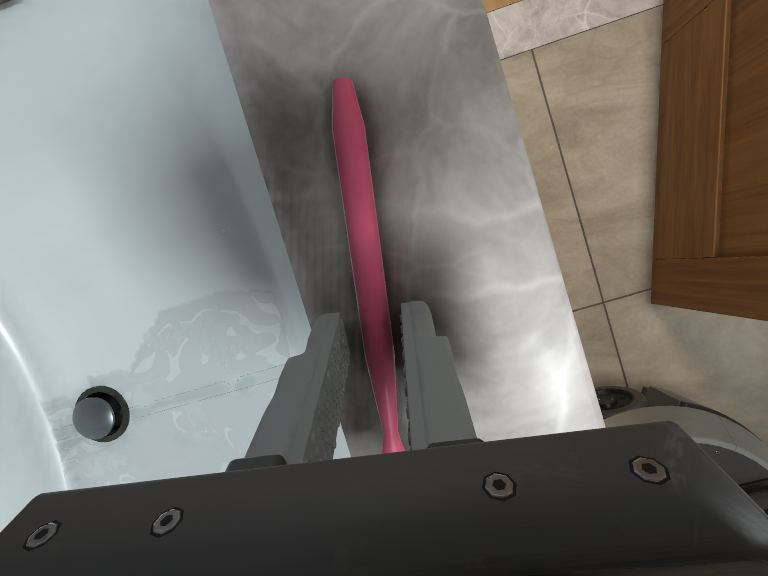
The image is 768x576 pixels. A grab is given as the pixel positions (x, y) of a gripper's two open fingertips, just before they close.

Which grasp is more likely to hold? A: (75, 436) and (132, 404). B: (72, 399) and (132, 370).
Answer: A

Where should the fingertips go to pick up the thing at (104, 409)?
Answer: [[81, 386], [118, 443]]

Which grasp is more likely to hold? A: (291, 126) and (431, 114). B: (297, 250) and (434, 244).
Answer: B

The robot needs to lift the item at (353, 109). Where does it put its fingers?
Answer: [[326, 278], [412, 266]]

